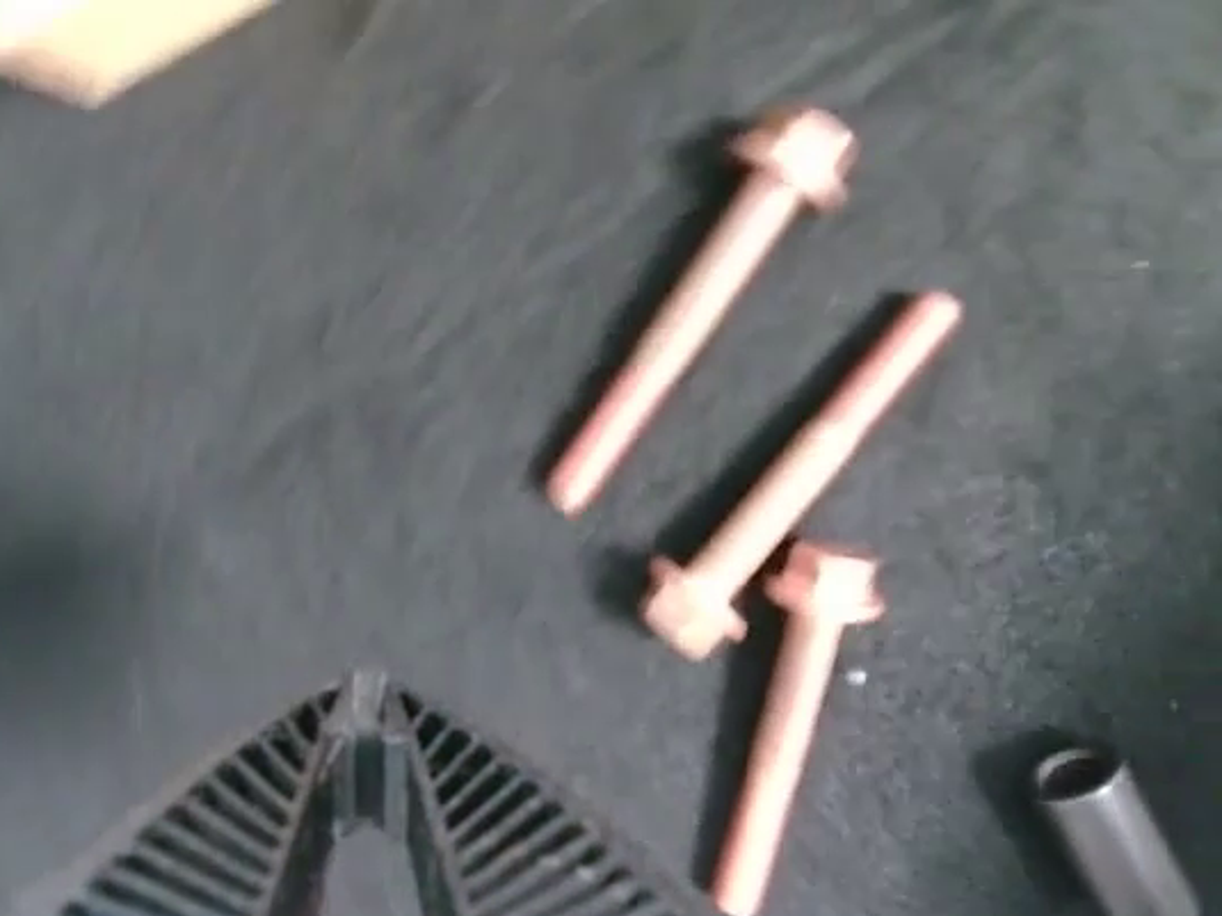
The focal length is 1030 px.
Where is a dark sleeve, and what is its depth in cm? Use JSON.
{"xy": [1108, 841], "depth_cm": 18.6}
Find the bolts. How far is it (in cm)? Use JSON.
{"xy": [700, 309], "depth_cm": 17.6}
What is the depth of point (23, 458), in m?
0.194
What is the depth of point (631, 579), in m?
0.192
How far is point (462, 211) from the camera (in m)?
0.180
